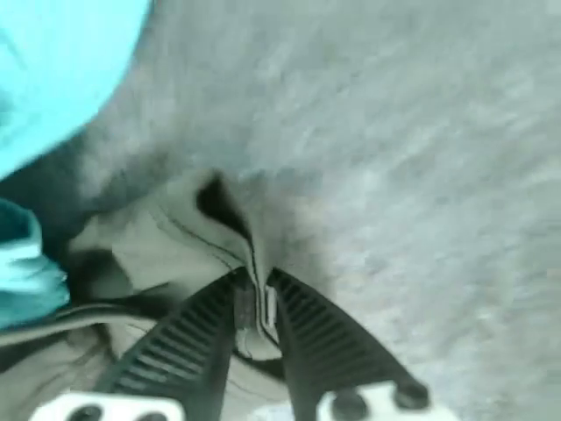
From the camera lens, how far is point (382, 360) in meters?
0.09

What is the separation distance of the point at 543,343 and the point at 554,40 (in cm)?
13.1

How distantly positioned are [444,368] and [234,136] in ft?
0.47

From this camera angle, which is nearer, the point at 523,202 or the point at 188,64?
the point at 188,64

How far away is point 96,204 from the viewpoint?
14.0 cm

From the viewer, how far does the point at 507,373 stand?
18.6 cm

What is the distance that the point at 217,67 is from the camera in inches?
4.76

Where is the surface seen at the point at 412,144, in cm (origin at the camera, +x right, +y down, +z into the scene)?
(4.5, -2.3, 13.5)

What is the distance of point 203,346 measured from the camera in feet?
0.31

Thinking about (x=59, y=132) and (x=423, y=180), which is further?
(x=423, y=180)

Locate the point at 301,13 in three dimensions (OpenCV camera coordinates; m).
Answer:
(0.006, -0.057, 0.115)

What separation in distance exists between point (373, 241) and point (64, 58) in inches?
4.61

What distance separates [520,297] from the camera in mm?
167

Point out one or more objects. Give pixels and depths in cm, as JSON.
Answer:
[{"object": "grey-beige shirt", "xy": [149, 253], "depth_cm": 13.2}, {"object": "teal shirt", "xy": [60, 71], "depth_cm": 10.6}]

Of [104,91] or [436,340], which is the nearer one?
[104,91]

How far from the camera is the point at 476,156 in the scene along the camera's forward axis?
0.14m

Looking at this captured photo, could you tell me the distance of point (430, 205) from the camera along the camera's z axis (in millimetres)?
146

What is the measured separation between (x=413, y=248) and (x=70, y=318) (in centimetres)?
12.4
